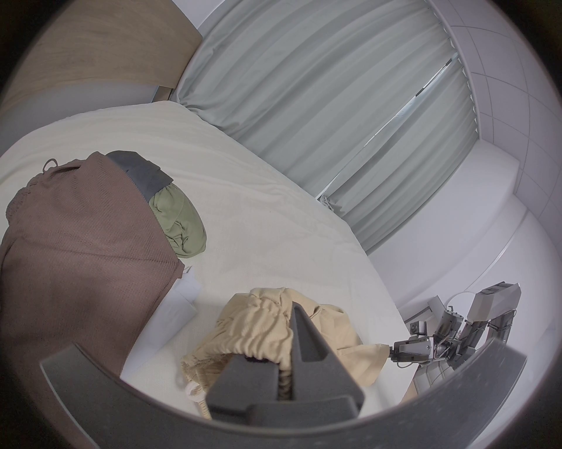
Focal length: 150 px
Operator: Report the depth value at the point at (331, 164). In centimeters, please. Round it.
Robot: I'd say 120 centimeters.
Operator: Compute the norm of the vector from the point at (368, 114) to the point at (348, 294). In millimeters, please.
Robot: Estimated: 1289 millimeters.
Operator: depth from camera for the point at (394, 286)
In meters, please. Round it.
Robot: Looks like 1.71 meters.
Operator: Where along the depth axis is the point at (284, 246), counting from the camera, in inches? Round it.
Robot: The point at (284, 246) sits about 18 inches away.
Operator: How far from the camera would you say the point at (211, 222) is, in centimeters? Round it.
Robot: Maybe 32 centimeters.
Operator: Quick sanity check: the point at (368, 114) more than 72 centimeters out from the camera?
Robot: Yes.
